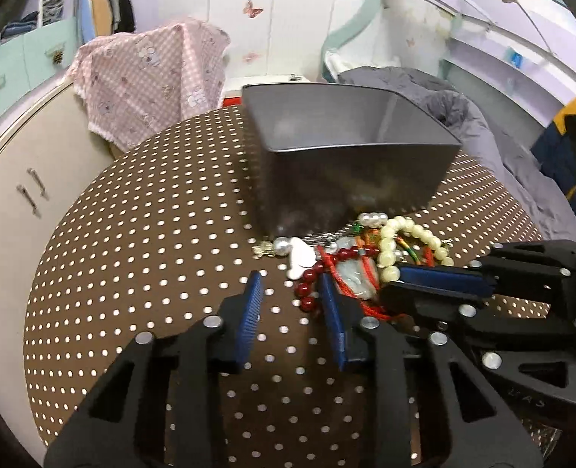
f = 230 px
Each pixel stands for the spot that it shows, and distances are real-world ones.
[INFO] d(the spot at (455, 112), the spot at (303, 54)): 1.042 metres
[INFO] the spot at (403, 77) depth from viewpoint: 1.046 metres
[INFO] sensor-to-spot at (303, 54) distance: 1.204 metres
[INFO] which nearer the spot at (455, 112) vs the spot at (307, 316): the spot at (307, 316)
[INFO] estimated depth of the spot at (422, 88): 0.945 metres
[INFO] the spot at (341, 276) depth estimate: 0.123 metres
[INFO] the spot at (323, 281) camera range: 0.108 metres
